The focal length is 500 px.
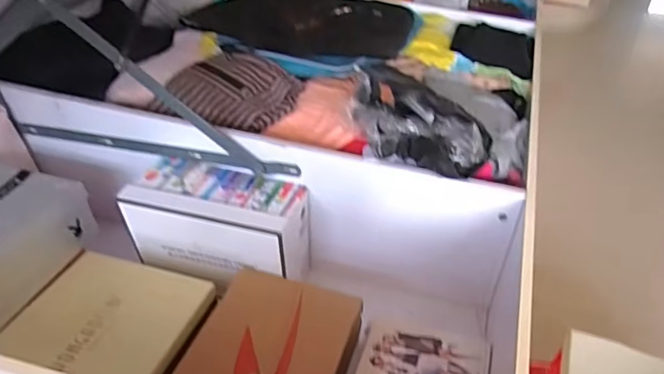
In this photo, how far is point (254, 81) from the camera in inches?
41.80

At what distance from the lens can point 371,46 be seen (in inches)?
53.99

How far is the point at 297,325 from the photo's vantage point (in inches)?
31.32

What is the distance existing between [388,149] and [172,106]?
39.1 centimetres

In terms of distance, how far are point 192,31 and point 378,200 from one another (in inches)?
27.00

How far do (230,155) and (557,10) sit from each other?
86.85 inches

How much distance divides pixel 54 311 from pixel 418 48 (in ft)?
2.972

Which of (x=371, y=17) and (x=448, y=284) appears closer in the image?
(x=448, y=284)

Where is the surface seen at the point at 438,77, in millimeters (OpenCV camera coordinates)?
(250, -254, 1145)

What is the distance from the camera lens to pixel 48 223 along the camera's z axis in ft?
2.800

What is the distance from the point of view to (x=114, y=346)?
0.775 m

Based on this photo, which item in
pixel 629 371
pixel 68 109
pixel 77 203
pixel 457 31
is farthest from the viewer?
pixel 457 31

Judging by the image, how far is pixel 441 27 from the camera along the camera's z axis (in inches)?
54.44

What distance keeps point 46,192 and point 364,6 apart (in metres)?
0.940

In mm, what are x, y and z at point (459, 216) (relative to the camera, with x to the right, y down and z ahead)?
(229, 53, 867)

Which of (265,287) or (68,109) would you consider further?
(68,109)

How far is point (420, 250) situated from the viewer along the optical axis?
3.146 ft

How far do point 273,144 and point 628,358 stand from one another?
2.236 feet

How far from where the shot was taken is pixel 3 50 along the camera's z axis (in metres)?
0.960

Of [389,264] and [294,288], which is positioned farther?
[389,264]

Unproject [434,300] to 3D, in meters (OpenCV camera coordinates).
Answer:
(0.212, 0.232, 0.994)

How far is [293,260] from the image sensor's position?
92.5 cm

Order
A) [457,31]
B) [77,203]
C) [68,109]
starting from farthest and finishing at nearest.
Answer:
[457,31]
[68,109]
[77,203]
